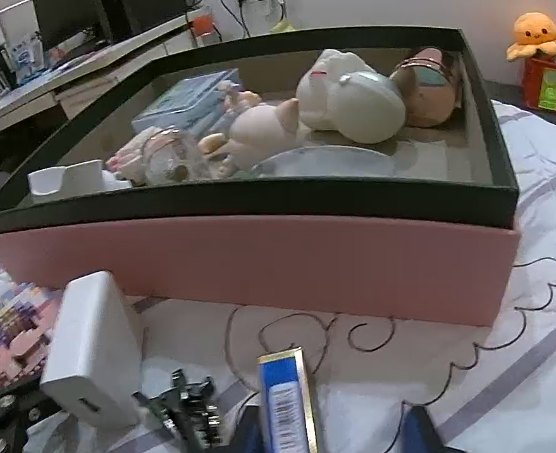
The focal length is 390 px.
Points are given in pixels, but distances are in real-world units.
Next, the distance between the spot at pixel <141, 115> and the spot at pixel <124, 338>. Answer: ~19.4 centimetres.
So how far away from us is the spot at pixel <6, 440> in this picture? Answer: ~9.7 centimetres.
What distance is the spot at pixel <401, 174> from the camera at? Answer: ~20.1 centimetres.
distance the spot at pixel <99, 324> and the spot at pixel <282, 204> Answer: ~7.7 centimetres.
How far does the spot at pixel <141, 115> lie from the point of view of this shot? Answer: ~28.0 centimetres.
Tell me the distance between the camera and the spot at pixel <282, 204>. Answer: ~11.9 centimetres.
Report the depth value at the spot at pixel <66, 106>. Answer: ~115.1 centimetres.
